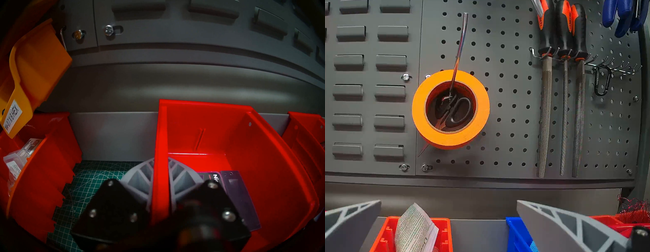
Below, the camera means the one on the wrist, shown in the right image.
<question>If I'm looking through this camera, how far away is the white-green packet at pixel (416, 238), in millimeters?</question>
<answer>approx. 207 mm</answer>
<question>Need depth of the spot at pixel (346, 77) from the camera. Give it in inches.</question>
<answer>approx. 11.8 in</answer>
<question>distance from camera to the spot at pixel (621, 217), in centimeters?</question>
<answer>approx. 38.8 cm</answer>
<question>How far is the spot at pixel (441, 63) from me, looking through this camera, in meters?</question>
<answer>approx. 0.337 m</answer>
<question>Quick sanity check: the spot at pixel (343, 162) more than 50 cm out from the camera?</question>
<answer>nope</answer>
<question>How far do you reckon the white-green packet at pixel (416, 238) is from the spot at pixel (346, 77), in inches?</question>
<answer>approx. 11.0 in</answer>
